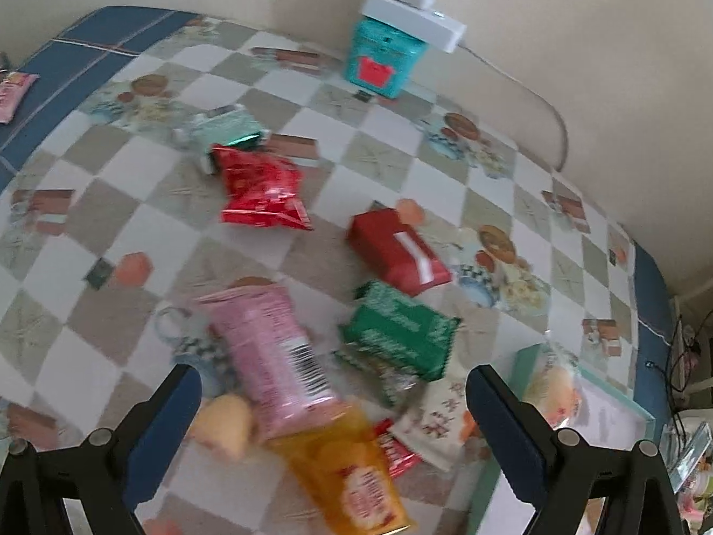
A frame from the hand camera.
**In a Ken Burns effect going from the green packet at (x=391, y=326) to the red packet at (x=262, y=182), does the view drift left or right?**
left

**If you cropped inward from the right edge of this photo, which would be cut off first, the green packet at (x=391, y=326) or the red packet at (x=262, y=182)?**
the green packet

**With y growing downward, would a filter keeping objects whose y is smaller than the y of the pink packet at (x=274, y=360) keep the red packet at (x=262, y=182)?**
yes

